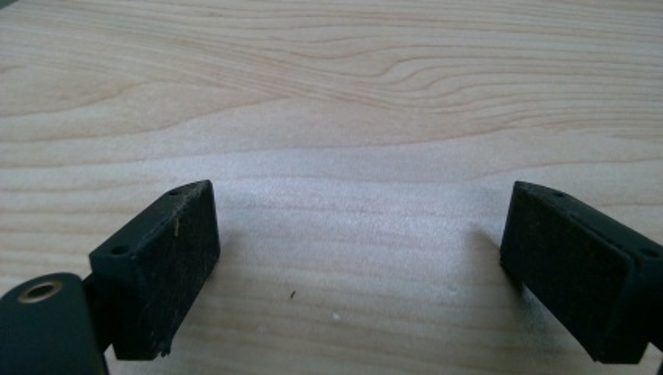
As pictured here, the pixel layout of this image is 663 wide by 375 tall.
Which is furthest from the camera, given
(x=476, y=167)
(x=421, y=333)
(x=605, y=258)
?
(x=476, y=167)

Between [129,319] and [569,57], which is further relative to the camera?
[569,57]

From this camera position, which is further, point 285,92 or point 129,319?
point 285,92

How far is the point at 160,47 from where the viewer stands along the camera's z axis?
0.138 meters

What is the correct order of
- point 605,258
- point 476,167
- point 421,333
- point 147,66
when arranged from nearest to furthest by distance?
point 605,258 < point 421,333 < point 476,167 < point 147,66

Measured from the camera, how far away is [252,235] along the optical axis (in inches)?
4.00

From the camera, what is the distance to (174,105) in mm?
124

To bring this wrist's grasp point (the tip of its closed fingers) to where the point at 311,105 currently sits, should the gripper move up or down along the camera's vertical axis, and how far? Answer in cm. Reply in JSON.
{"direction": "up", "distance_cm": 3.6}

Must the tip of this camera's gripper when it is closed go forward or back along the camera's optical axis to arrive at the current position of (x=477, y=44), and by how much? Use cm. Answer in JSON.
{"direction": "forward", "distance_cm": 2.7}

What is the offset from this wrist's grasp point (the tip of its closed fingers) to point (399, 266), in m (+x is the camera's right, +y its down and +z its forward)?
(0.011, 0.016, -0.015)

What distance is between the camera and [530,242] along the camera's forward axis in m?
0.078

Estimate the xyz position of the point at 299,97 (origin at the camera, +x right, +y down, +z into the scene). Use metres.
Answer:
(-0.012, -0.033, 0.126)

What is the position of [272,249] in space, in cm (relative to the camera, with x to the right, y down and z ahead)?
(-1.7, 1.8, 10.0)

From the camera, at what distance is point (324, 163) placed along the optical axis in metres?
0.113

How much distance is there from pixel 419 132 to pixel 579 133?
5.7cm

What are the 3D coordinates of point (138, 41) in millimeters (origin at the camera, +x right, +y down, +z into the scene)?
(-80, -61, 140)

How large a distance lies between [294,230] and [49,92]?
0.360 ft

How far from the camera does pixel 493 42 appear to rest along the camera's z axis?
0.140 m

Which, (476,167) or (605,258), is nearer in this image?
(605,258)

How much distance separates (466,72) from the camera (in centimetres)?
13.2

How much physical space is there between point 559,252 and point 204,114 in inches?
4.49

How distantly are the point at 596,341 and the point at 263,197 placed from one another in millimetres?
87

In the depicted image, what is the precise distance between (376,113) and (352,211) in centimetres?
4.0

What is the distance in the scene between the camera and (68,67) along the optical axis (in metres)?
0.133

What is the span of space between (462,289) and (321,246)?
0.136 ft

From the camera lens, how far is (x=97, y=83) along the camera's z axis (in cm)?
12.9

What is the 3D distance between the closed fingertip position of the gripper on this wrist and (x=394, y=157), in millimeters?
21
